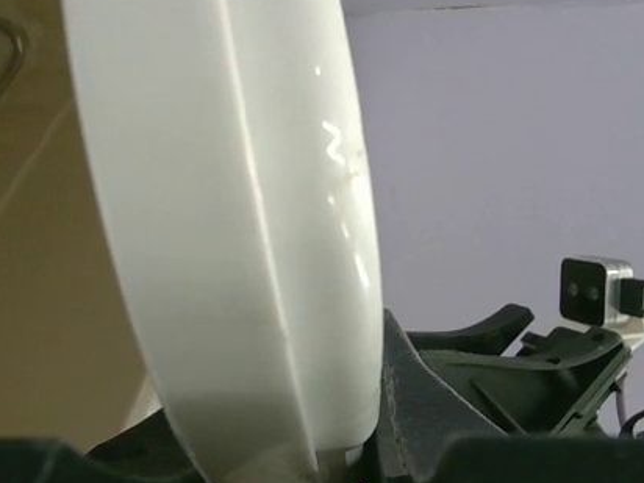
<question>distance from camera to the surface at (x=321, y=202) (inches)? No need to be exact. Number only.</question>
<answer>3</answer>
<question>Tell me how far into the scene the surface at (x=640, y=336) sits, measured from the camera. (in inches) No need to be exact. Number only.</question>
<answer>15</answer>
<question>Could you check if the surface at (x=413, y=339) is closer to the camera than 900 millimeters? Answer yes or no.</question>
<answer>Yes</answer>
